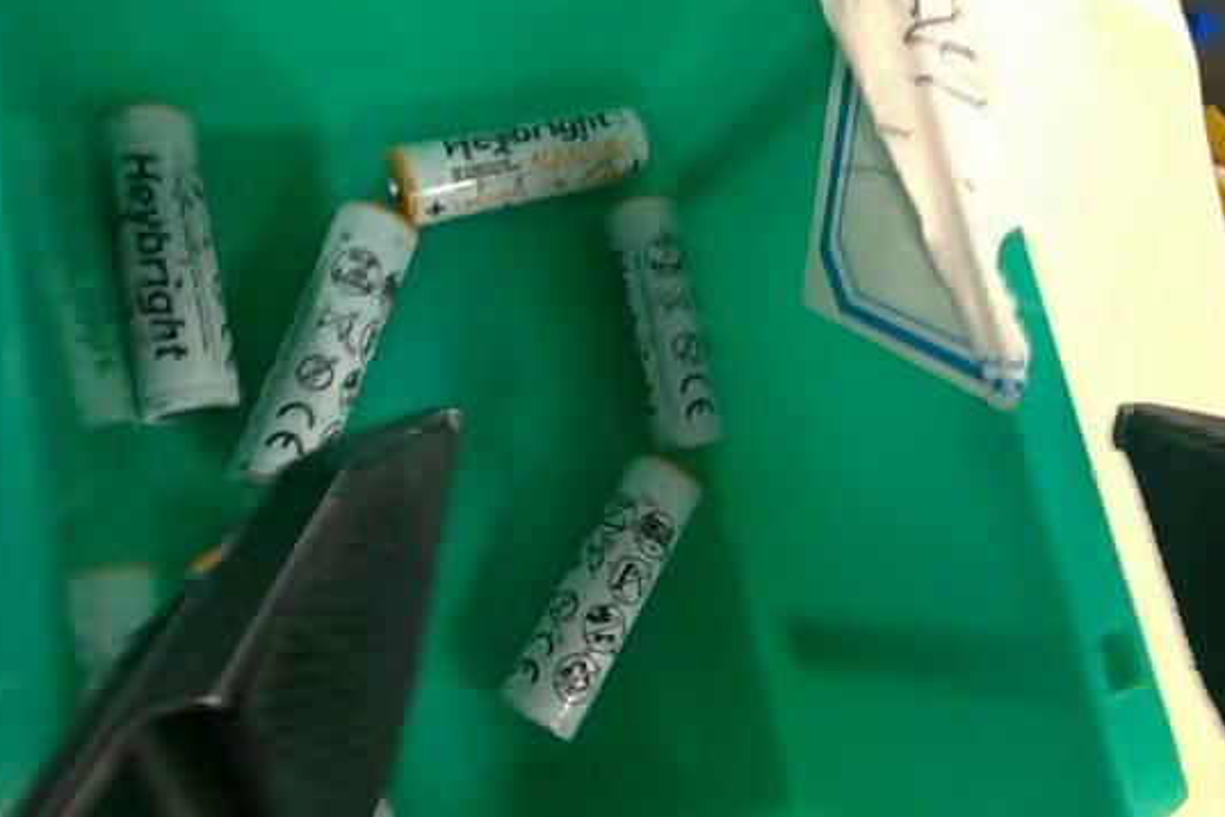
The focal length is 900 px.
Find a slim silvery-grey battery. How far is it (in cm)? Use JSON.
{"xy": [181, 336], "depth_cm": 15.3}
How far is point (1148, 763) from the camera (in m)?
0.132
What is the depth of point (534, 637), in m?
0.181
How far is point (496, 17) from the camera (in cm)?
16.4
